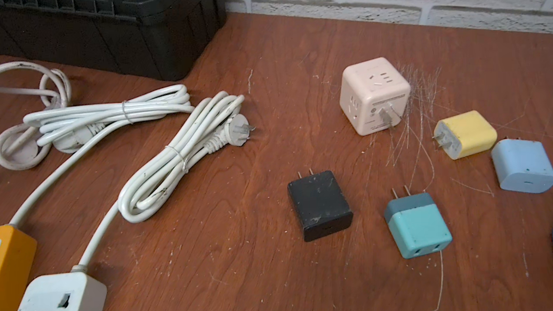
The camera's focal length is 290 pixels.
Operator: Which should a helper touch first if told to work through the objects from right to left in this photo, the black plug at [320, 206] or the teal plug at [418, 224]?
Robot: the teal plug
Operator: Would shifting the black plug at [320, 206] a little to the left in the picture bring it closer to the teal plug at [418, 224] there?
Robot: no
